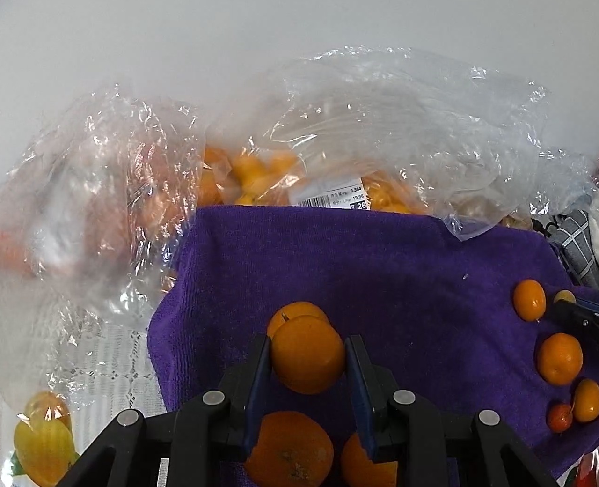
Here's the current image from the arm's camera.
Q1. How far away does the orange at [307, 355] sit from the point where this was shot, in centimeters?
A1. 9.9

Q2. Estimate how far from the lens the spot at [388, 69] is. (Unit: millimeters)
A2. 207

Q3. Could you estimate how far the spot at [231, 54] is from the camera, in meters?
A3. 0.204

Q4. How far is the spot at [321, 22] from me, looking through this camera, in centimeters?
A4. 19.3

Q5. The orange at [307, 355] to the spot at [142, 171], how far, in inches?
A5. 6.2

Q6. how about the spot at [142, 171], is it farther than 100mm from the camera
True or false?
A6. true

